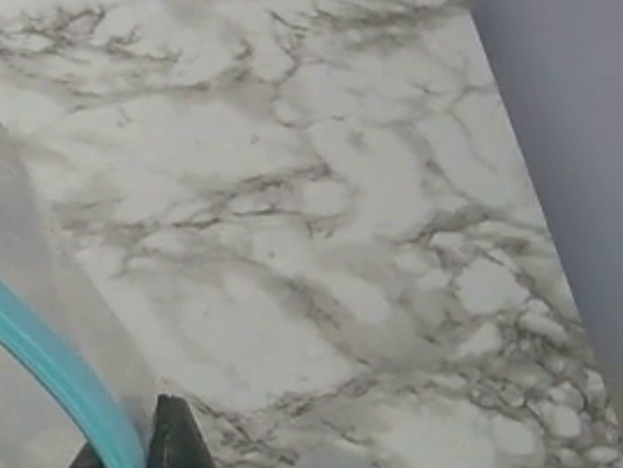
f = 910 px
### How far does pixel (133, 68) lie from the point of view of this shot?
0.578 metres

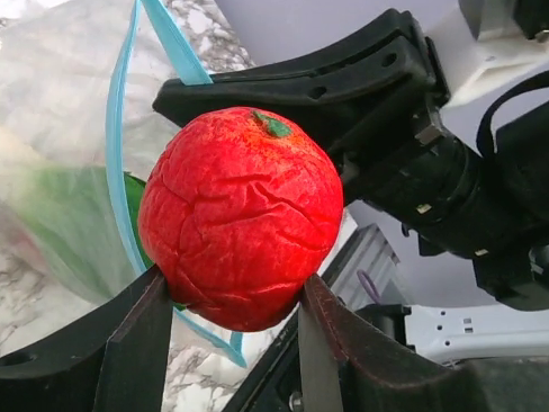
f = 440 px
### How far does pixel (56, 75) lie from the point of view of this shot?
0.481 metres

